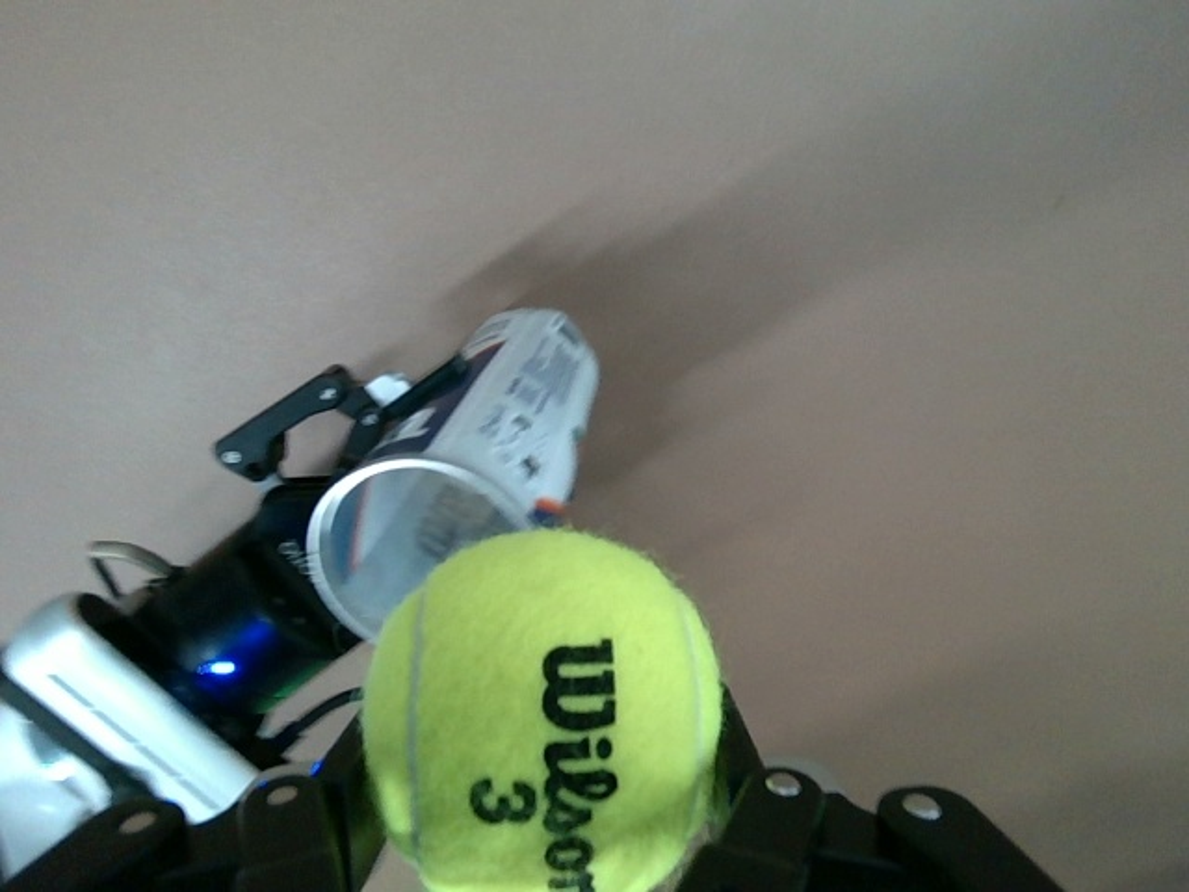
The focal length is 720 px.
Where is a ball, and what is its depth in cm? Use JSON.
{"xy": [543, 707], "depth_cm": 11.8}
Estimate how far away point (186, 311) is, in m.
0.410
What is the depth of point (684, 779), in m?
0.121
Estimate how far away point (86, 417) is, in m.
0.445
